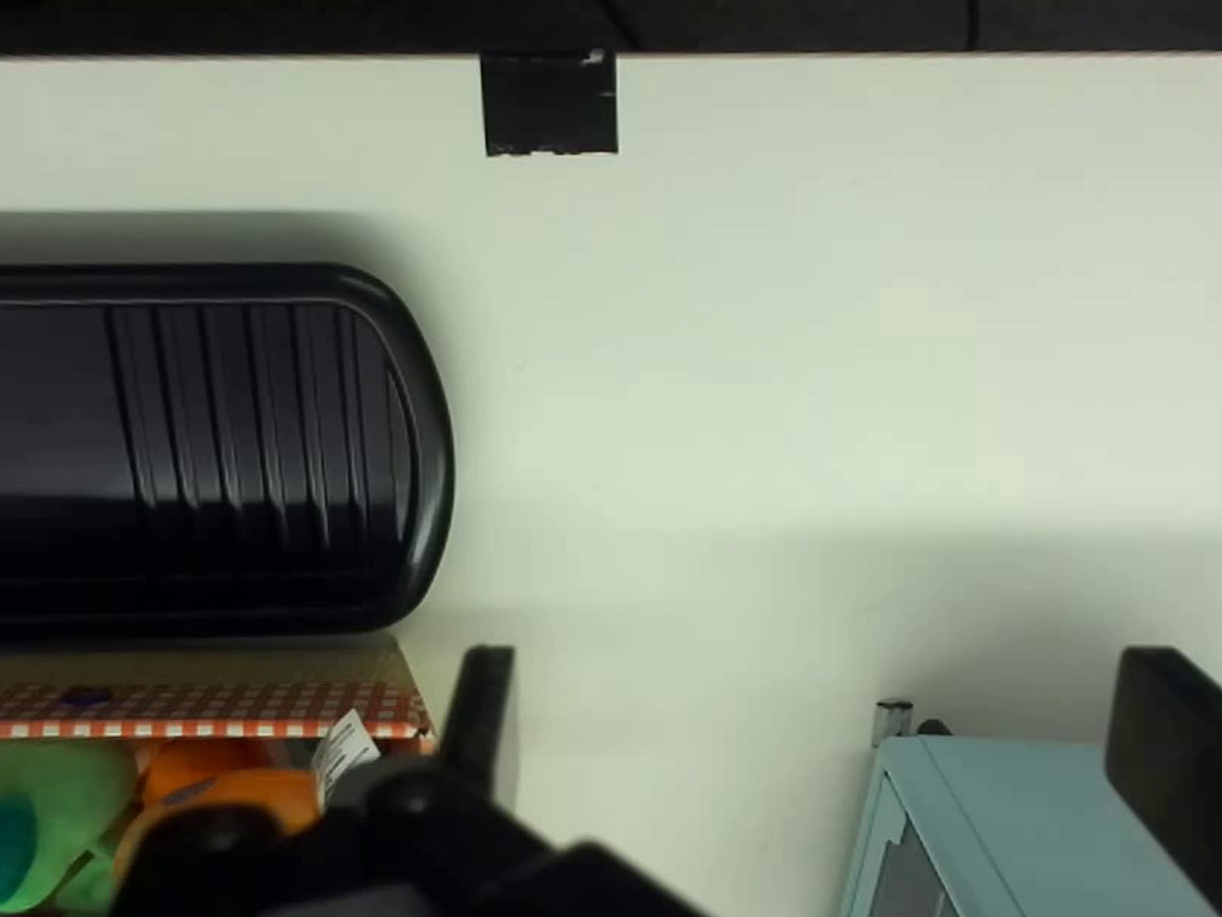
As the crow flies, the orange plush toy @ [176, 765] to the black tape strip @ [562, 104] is 30.2 cm.
